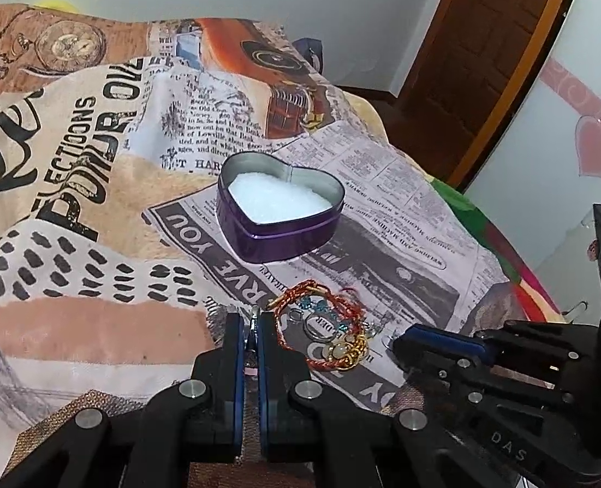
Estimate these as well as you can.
the newspaper-print cloth at (x=61, y=269) camera range: 14.7 cm
the wooden door at (x=498, y=24) camera range: 133.4 cm
pixel (x=408, y=381) camera range: 18.5 cm
the purple heart-shaped tin at (x=279, y=209) camera range: 25.0 cm
pixel (x=432, y=63) camera range: 179.7 cm
pixel (x=111, y=254) camera range: 17.7 cm
